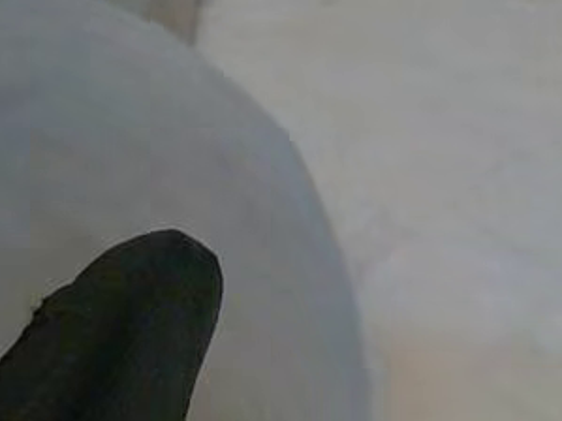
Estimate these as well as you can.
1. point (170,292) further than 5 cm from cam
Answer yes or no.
yes
